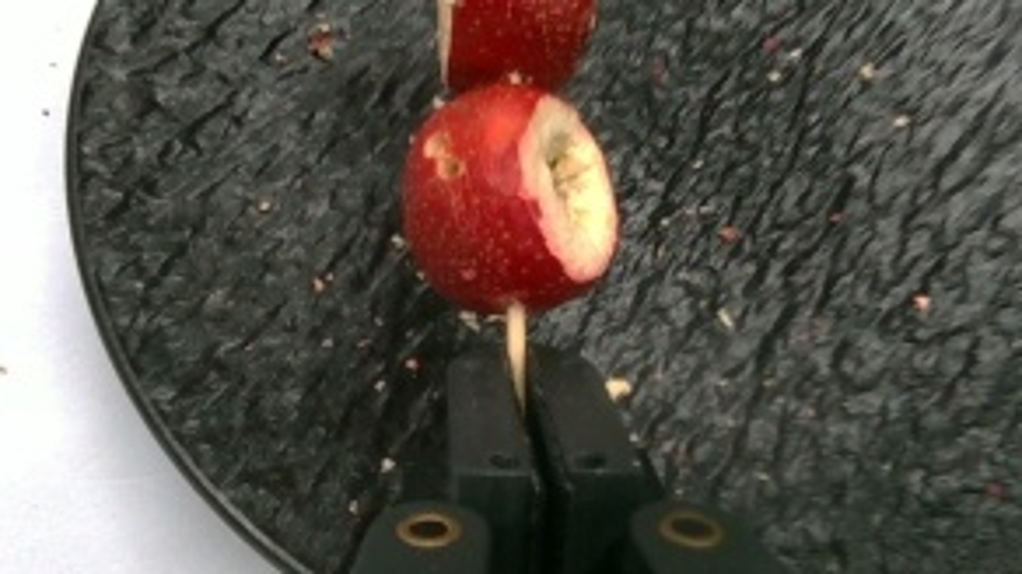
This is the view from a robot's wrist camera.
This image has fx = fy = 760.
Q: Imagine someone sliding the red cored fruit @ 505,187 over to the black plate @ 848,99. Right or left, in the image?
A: right
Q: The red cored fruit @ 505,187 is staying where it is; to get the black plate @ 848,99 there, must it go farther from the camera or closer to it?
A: closer
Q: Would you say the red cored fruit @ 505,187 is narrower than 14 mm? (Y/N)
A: N
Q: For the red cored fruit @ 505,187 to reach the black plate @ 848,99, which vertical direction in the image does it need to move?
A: up
